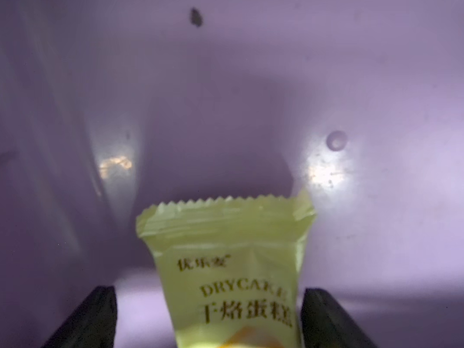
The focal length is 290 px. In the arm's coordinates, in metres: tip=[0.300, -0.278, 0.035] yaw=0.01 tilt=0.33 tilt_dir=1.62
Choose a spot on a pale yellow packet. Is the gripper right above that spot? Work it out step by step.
Pale yellow packet: at (231, 295)
Going straight down, the gripper lands at: (210, 308)
Error right in the image: about 0.007 m
Error up in the image: about 0.006 m
Image right, in the arm's axes = (cos(yaw), sin(yaw)) = (cos(0.01), sin(0.01)) = (1.000, 0.010)
Image up, in the arm's axes = (-sin(yaw), cos(yaw)) = (-0.010, 1.000)
Move = error right * image right + error up * image up = 0.007 * (1.000, 0.010) + 0.006 * (-0.010, 1.000) = (0.007, 0.006) m
Target = tip + move = (0.300, -0.278) + (0.007, 0.006) = (0.307, -0.272) m
Length of the move = sqrt(0.007^2 + 0.006^2) = 0.009 m
Lined up (within 0.02 m)? 0.009 < 0.02, so yes
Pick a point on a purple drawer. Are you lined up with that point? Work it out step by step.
Purple drawer: at (429, 91)
Going straight down, the gripper lands at: (210, 308)
Error right in the image: about 0.067 m
Error up in the image: about 0.065 m
Image right, in the arm's axes = (cos(yaw), sin(yaw)) = (cos(0.01), sin(0.01)) = (1.000, 0.010)
Image up, in the arm's axes = (-sin(yaw), cos(yaw)) = (-0.010, 1.000)
Move = error right * image right + error up * image up = 0.067 * (1.000, 0.010) + 0.065 * (-0.010, 1.000) = (0.066, 0.066) m
Target = tip + move = (0.300, -0.278) + (0.066, 0.066) = (0.366, -0.212) m
Length of the move = sqrt(0.066^2 + 0.066^2) = 0.093 m
Lined up (within 0.02 m)? 0.093 >= 0.02, so no
